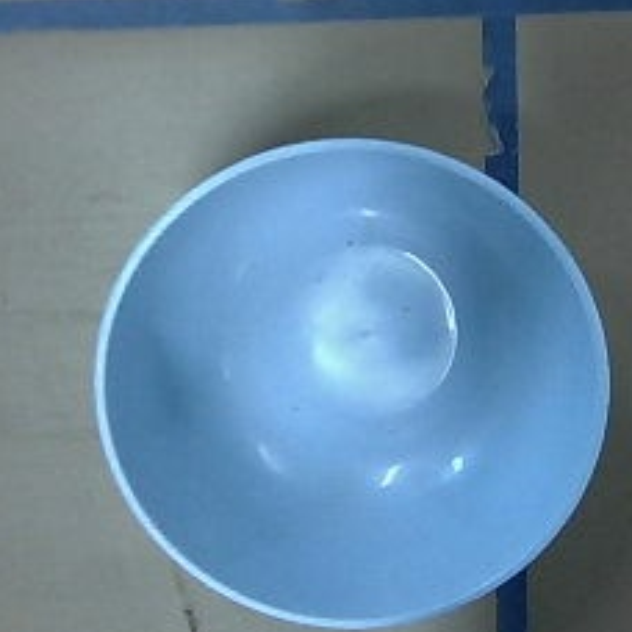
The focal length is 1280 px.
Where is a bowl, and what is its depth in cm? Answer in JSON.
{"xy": [353, 353], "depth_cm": 39.7}
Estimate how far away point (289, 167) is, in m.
0.351
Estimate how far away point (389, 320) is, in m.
0.394
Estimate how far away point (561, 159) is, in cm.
38.6
